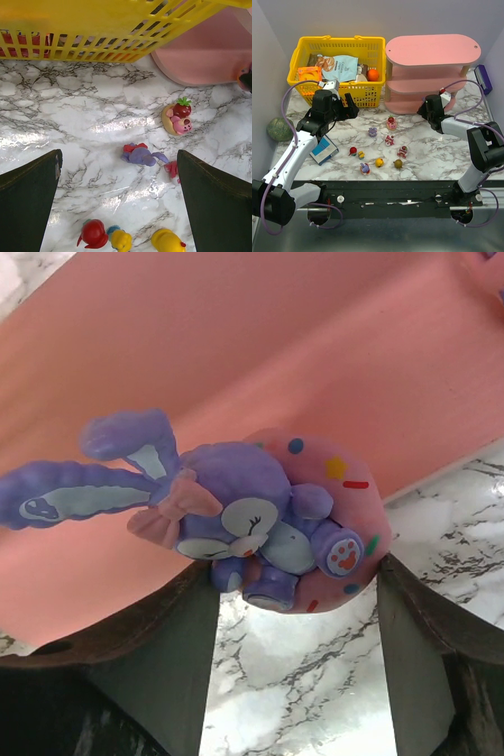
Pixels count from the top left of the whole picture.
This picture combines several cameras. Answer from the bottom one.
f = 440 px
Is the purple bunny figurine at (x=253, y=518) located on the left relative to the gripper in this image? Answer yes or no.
yes
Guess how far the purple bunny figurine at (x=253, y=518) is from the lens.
about 4.5 in
